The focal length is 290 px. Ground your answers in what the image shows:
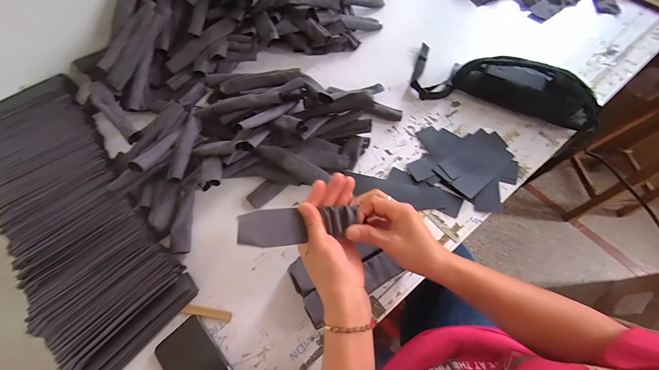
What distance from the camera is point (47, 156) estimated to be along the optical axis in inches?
22.72

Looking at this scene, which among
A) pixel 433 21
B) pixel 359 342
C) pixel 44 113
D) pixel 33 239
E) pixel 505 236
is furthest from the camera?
pixel 505 236

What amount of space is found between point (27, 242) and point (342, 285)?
0.558 meters

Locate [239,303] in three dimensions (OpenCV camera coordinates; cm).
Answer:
(-15.1, 20.0, 48.2)

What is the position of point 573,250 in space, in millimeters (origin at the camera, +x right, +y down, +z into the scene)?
(1059, 284, 1241)

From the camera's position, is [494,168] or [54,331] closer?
[54,331]

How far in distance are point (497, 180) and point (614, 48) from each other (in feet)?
1.834

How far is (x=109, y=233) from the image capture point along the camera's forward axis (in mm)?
501

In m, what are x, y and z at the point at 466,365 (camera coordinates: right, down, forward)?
(0.160, 0.212, 0.336)

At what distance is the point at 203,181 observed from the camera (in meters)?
0.474

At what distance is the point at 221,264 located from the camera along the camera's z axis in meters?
0.515

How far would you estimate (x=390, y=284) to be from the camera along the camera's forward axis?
19.14 inches

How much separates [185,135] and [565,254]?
1.520m

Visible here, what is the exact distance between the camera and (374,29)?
759 mm

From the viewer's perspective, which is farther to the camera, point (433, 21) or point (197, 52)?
point (433, 21)

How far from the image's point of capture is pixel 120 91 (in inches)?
25.26

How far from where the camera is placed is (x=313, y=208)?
13.88 inches

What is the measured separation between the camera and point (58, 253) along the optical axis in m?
0.482

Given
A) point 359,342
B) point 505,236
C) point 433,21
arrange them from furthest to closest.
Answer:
point 505,236 → point 433,21 → point 359,342

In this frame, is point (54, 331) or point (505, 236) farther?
point (505, 236)

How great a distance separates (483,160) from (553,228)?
3.257ft

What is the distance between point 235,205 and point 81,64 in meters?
0.548

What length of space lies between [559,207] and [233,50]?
1.541 meters
